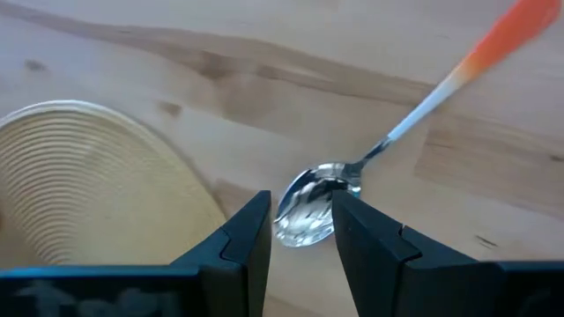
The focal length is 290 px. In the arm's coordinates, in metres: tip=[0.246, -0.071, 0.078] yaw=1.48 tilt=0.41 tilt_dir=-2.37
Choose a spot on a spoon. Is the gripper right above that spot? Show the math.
Spoon: at (310, 211)
Going straight down, the gripper lands at: (335, 174)
Gap right in the image ~ -0.013 m
Gap up in the image ~ -0.022 m
Image right, in the arm's axes = (cos(yaw), sin(yaw)) = (cos(1.48), sin(1.48)) = (0.091, 0.996)
Image up, in the arm's axes = (-sin(yaw), cos(yaw)) = (-0.996, 0.091)
Move = gap right * image right + gap up * image up = -0.013 * (0.091, 0.996) + (-0.022) * (-0.996, 0.091) = (0.021, -0.015) m
Target = tip + move = (0.246, -0.071) + (0.021, -0.015) = (0.267, -0.086) m
Distance to move = sqrt(0.021**2 + (-0.015)**2) = 0.026 m
Lined up (within 0.02 m)? 0.026 >= 0.02, so no
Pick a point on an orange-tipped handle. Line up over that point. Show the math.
Orange-tipped handle: at (515, 32)
Going straight down, the gripper lands at: (335, 174)
Gap right in the image ~ 0.096 m
Gap up in the image ~ 0.083 m
Image right, in the arm's axes = (cos(yaw), sin(yaw)) = (cos(1.48), sin(1.48)) = (0.091, 0.996)
Image up, in the arm's axes = (-sin(yaw), cos(yaw)) = (-0.996, 0.091)
Move = gap right * image right + gap up * image up = 0.096 * (0.091, 0.996) + 0.083 * (-0.996, 0.091) = (-0.074, 0.103) m
Target = tip + move = (0.246, -0.071) + (-0.074, 0.103) = (0.172, 0.032) m
Distance to move = sqrt((-0.074)**2 + 0.103**2) = 0.127 m
Lined up before moving (within 0.02 m)? 0.127 >= 0.02, so no
